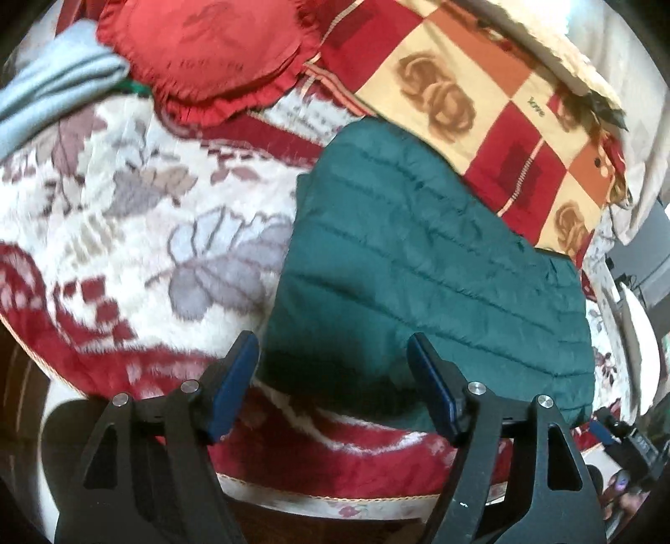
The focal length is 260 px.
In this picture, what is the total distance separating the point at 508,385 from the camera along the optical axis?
15.3 centimetres

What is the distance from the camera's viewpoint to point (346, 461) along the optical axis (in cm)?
16.9

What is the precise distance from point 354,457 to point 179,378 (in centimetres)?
15.0

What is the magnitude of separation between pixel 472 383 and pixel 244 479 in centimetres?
17.1

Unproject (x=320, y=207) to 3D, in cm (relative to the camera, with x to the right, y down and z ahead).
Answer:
(-0.8, -4.6, 17.5)

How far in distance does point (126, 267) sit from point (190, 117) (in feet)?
1.005

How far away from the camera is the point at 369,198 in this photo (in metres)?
0.184

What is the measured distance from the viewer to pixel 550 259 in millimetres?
277

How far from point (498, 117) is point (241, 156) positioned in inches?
21.24

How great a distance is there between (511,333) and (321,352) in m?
0.154

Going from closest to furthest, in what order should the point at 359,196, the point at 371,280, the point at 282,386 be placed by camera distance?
the point at 282,386 → the point at 371,280 → the point at 359,196

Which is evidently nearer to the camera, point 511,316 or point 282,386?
point 282,386

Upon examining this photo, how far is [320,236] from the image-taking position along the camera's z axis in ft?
0.543

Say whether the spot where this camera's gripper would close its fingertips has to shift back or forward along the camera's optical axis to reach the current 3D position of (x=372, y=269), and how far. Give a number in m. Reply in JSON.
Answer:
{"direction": "forward", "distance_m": 0.032}

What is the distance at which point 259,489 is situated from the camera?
0.137 m

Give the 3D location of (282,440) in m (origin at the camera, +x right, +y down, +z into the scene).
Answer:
(-0.037, 0.124, 0.163)

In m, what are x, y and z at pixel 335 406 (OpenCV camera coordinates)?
(0.002, 0.079, 0.140)

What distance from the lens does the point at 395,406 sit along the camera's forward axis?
140 mm

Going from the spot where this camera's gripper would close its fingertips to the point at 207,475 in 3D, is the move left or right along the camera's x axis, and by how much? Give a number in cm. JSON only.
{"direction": "left", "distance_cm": 2.9}

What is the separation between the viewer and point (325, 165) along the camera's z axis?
19.4cm

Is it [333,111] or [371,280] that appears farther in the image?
[333,111]

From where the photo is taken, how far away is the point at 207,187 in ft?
0.921

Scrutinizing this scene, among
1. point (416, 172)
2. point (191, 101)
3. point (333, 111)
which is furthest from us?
point (333, 111)

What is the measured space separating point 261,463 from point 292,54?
0.596 meters

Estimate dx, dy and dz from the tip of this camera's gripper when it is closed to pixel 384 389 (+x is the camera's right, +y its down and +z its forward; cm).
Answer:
(3.1, 3.2, 0.9)

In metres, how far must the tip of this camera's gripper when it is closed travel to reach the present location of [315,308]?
0.025

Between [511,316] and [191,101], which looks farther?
[191,101]
